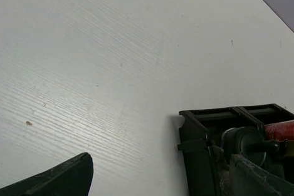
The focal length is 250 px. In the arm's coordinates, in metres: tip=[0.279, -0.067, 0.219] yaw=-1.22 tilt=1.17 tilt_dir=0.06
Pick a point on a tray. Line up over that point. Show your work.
Tray: at (206, 167)
Spot straight below the gripper: (77, 169)
Gap right in the picture: about 0.160 m
Gap up in the picture: about 0.004 m
Picture right, in the arm's axes = (cos(yaw), sin(yaw)) = (cos(-1.22), sin(-1.22)) = (0.344, -0.939)
Picture up, in the arm's axes = (-sin(yaw), cos(yaw)) = (0.939, 0.344)
Move = gap right * picture right + gap up * picture up = 0.160 * (0.344, -0.939) + 0.004 * (0.939, 0.344) = (0.059, -0.149) m
New position = tip + move = (0.279, -0.067) + (0.059, -0.149) = (0.338, -0.216) m
Length of the move = sqrt(0.059^2 + (-0.149)^2) = 0.160 m
Lined up before moving (within 0.02 m)? 0.160 >= 0.02, so no
